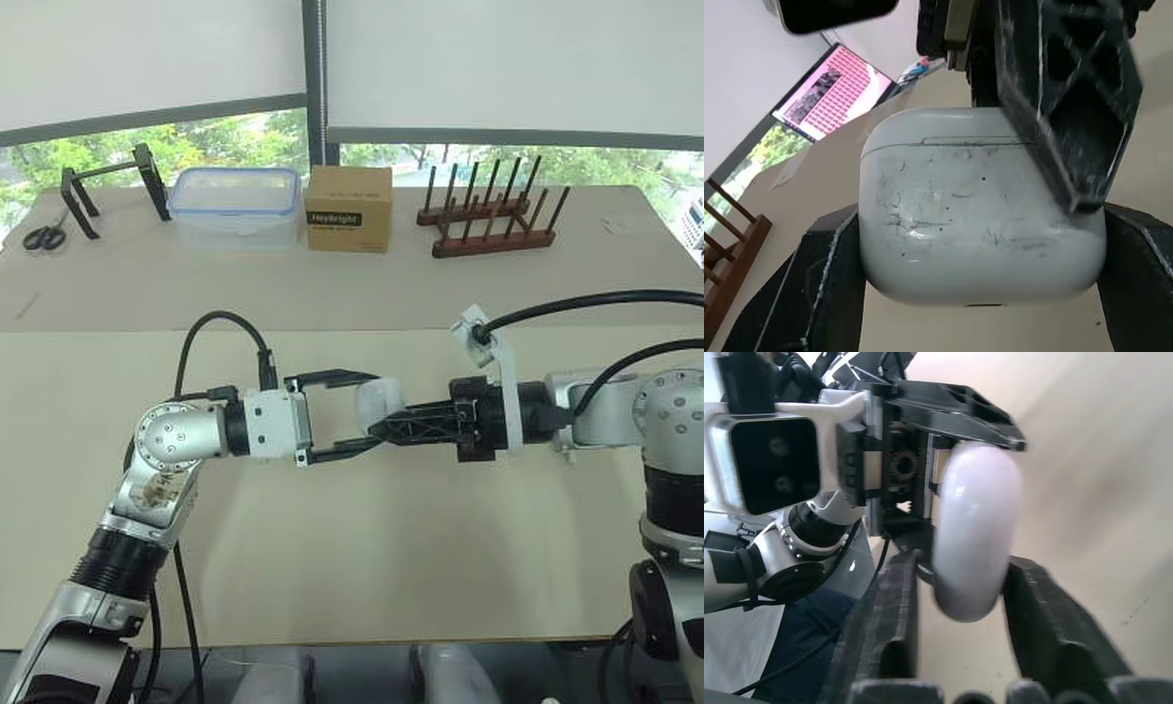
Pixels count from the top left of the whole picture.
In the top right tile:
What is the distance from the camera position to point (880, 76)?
1.17 m

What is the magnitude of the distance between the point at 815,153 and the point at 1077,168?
0.63 metres

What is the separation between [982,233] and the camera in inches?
3.17

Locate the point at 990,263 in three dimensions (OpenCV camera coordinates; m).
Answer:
(0.010, 0.016, 0.080)

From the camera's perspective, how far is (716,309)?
0.42 meters

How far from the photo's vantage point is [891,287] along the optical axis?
0.273 ft

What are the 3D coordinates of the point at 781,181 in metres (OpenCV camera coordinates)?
(-0.238, 0.009, 0.669)

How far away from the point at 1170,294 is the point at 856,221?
0.06 metres

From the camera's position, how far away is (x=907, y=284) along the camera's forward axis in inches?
3.20

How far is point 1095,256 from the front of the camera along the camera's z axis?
83mm

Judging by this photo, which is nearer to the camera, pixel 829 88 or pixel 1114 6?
pixel 1114 6

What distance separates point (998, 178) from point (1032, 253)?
0.02 meters

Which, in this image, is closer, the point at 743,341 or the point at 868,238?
the point at 743,341

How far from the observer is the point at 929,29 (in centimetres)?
13.1

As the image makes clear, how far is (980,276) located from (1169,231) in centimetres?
3.5

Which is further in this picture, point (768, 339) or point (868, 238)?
point (868, 238)

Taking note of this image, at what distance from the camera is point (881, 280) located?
84 millimetres

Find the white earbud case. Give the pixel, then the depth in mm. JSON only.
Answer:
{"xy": [968, 213], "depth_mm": 83}
